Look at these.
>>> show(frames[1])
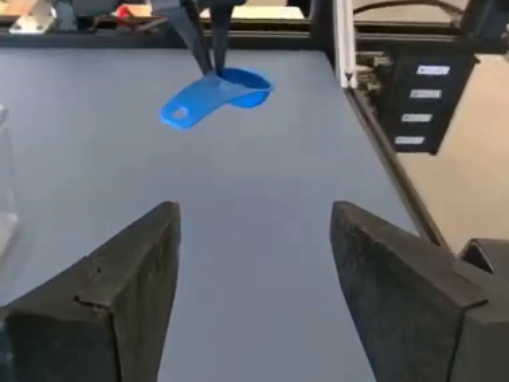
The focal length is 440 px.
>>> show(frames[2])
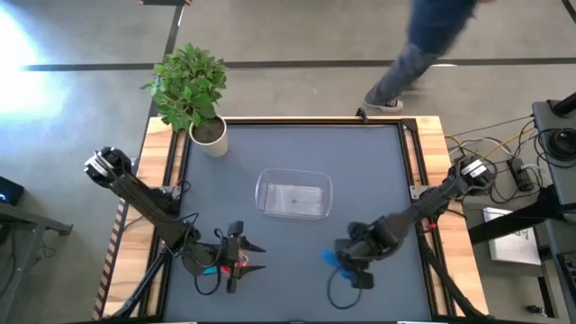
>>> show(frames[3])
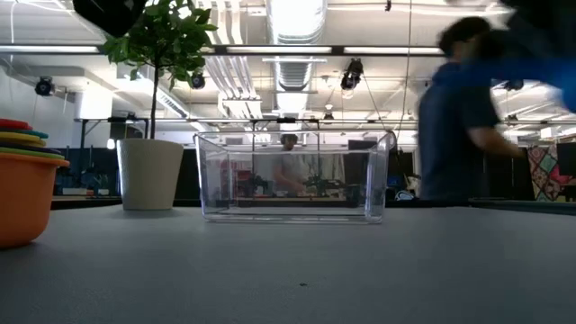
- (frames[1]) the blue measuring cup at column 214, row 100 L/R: left
